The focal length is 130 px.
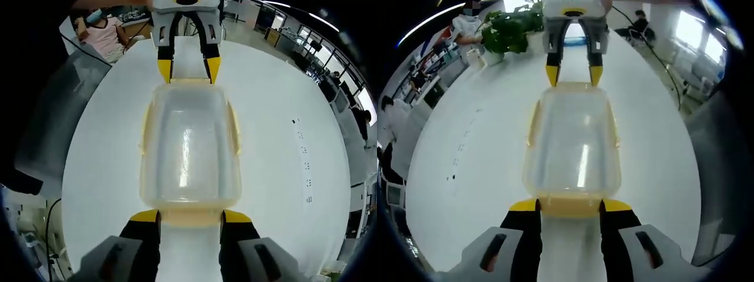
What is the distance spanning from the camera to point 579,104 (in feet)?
0.842

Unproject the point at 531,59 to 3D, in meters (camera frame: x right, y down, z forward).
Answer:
(-0.166, -0.358, 0.441)

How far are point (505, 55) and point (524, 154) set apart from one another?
680mm

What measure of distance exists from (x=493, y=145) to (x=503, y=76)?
30.8 centimetres

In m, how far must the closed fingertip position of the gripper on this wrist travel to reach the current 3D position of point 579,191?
0.054

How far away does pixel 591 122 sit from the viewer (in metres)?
0.231

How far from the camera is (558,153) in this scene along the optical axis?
0.202m

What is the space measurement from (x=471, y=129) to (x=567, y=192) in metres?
0.297

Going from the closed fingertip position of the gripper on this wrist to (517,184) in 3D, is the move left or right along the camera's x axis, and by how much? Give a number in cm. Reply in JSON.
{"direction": "left", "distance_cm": 8.6}

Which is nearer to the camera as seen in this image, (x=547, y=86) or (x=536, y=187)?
(x=536, y=187)

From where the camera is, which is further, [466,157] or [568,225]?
[466,157]

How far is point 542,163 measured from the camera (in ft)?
0.640

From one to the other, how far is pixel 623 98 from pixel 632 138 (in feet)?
0.389

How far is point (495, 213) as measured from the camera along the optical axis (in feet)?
0.539

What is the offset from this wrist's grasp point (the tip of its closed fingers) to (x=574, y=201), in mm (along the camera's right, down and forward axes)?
(7, 7, -16)

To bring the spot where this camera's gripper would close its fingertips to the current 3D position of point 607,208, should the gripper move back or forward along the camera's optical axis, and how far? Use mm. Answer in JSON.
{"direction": "back", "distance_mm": 39}

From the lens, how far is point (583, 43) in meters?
0.491

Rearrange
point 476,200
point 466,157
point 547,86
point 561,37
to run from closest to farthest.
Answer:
point 561,37 < point 476,200 < point 466,157 < point 547,86

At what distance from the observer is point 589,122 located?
232 millimetres

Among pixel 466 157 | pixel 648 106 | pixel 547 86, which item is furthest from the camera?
pixel 547 86

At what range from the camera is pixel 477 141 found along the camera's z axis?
0.242m

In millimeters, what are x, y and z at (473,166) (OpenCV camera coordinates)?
(-211, 55, 211)

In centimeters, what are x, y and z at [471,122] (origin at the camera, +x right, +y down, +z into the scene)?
(-28.7, -5.5, 27.8)

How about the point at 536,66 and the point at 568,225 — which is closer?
the point at 568,225

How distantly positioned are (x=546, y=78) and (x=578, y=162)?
0.916 feet

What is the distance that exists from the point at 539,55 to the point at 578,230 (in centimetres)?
61.6

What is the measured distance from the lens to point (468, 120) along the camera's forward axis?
28.4cm
